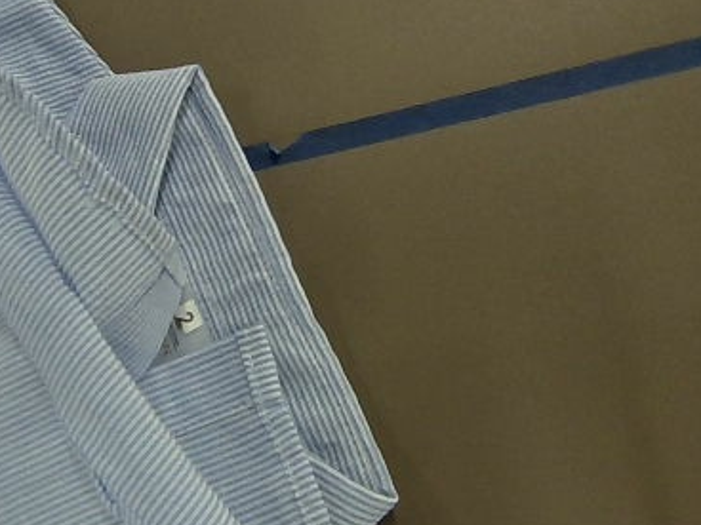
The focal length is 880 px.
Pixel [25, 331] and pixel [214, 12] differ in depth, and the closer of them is pixel [25, 331].
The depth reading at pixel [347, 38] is 314 mm.
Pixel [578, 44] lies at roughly 304 mm from the camera.
